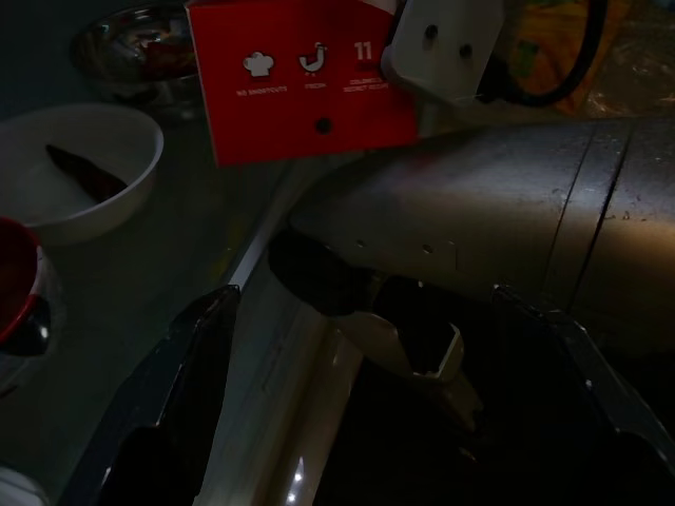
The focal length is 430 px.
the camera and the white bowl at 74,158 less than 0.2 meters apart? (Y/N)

N

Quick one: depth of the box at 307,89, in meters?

Somewhere near 0.197 meters.

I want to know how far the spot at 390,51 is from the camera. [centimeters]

That's 18.2 centimeters.

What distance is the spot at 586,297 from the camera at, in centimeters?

The depth is 17.0 centimeters.

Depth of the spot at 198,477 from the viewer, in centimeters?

Around 7.6 centimeters.

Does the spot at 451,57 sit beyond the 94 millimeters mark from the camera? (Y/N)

Y

